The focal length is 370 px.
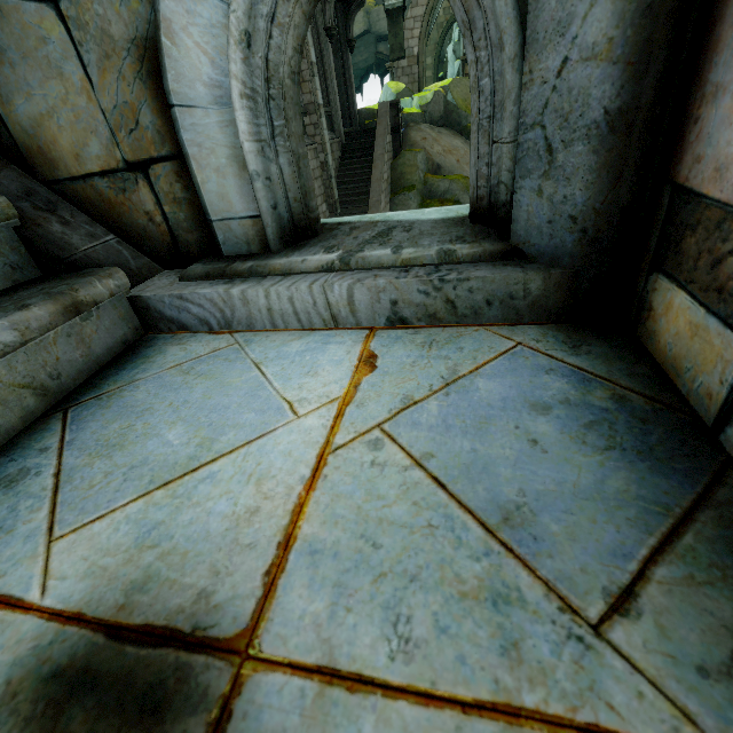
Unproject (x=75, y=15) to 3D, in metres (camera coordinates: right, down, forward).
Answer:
(-0.92, -1.10, 1.15)

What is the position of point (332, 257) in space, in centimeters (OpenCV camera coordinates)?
(-12, -37, 125)

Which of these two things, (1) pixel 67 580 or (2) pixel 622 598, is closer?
(2) pixel 622 598

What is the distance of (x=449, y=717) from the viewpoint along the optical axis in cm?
40

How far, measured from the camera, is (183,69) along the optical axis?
3.72ft

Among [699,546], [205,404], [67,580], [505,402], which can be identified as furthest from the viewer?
[205,404]

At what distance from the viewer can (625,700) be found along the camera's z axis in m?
0.39

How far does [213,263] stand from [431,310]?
853mm

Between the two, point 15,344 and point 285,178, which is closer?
point 15,344

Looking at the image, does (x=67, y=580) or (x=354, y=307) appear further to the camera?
(x=354, y=307)

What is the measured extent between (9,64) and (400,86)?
25.9m

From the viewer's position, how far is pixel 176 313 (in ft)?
4.34

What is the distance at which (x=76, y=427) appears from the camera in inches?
37.3

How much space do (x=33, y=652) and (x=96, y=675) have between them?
118 mm

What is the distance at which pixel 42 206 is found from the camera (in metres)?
1.38

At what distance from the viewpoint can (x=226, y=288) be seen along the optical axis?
49.1 inches

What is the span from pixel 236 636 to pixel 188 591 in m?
0.11

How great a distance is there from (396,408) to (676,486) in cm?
50

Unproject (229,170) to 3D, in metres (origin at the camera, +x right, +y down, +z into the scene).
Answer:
(-0.48, -0.69, 1.28)

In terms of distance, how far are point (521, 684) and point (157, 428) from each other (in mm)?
864

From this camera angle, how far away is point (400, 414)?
32.3 inches

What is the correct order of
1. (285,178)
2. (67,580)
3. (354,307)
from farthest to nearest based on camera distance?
1. (285,178)
2. (354,307)
3. (67,580)

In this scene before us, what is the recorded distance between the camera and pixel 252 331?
128 cm
